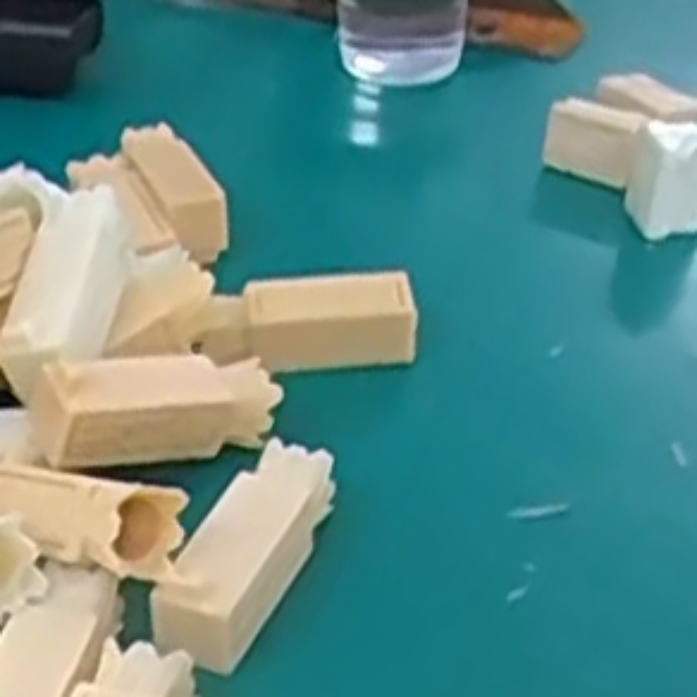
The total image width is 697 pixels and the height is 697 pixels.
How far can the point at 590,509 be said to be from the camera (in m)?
0.384

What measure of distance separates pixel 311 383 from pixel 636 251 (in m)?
0.128

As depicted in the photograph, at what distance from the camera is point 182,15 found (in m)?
0.633

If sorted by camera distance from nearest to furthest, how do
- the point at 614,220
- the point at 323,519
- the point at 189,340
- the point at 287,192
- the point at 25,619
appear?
the point at 25,619 < the point at 323,519 < the point at 189,340 < the point at 614,220 < the point at 287,192

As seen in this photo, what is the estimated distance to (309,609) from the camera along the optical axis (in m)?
0.356

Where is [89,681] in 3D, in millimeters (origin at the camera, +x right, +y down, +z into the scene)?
(-54, 70, 315)

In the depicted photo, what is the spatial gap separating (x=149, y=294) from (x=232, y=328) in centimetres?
3.1

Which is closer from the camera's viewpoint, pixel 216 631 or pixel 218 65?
pixel 216 631

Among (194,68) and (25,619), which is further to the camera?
(194,68)

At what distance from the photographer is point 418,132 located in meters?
0.584

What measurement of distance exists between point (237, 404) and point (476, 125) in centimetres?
23.8

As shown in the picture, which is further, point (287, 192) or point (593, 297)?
point (287, 192)

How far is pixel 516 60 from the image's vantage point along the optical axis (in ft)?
1.991

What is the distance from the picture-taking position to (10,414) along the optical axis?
0.391 m

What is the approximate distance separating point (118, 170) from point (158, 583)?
7.90 inches

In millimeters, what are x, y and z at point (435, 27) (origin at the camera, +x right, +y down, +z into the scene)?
(33, -122, 598)

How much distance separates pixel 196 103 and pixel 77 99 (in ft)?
0.151

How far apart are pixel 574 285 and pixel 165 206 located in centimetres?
12.7

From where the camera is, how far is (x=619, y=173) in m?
0.516

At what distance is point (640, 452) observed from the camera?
15.90 inches

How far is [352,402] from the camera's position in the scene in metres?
0.421

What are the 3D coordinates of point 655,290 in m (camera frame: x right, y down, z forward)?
(0.094, -0.018, 0.473)

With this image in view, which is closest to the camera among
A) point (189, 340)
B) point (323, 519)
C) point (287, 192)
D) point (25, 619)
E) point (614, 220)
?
point (25, 619)
